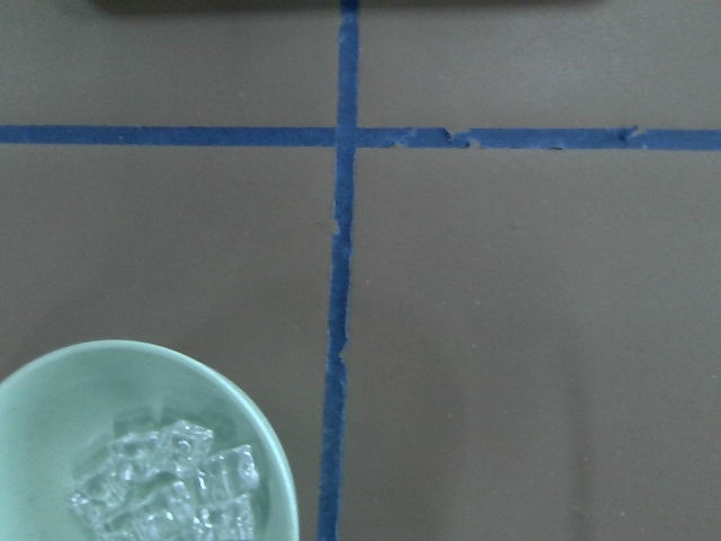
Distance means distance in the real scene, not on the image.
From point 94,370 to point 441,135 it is 19 centimeters.
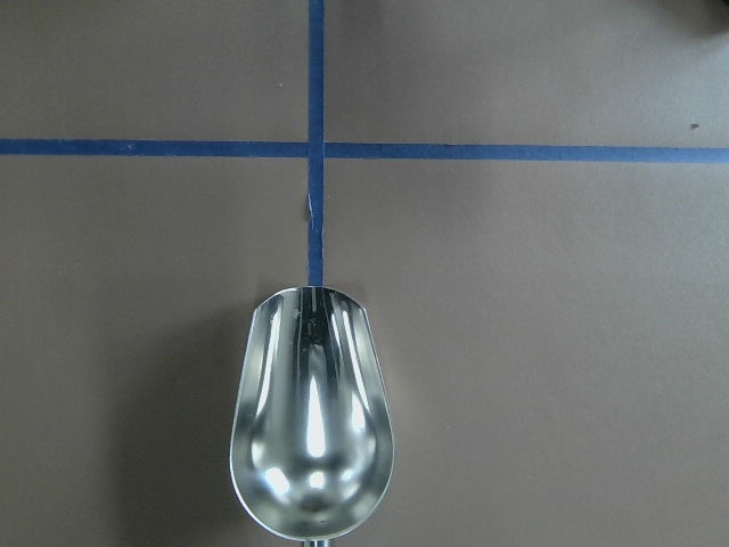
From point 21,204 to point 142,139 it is 9 centimeters.
